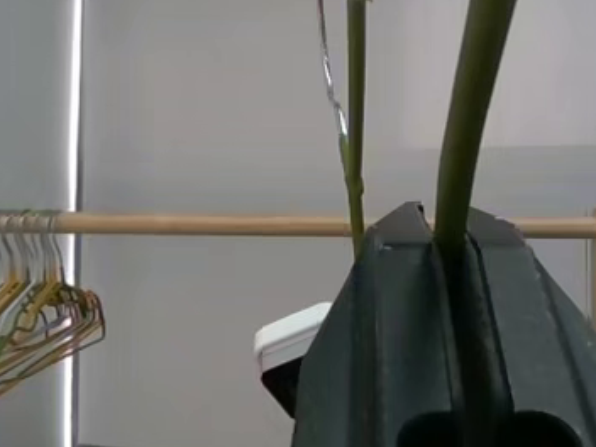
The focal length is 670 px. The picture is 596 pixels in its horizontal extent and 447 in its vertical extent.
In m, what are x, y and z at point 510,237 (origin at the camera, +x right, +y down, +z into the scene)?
(0.025, 0.002, 0.078)

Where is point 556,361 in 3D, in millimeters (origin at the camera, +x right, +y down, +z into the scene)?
(26, 14, 65)

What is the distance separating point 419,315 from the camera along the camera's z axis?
2.67 inches

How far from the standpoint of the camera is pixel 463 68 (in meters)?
0.070

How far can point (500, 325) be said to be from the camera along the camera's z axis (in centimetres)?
6.7

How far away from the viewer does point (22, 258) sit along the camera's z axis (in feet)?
2.922

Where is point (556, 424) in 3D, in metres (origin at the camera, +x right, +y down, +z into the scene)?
(0.024, 0.019, 0.062)

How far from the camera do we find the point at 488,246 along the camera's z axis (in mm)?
76

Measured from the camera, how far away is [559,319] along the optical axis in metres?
0.069

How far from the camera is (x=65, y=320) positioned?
0.956 m

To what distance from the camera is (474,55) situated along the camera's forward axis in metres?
0.067

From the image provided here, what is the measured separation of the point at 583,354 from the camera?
0.066 metres
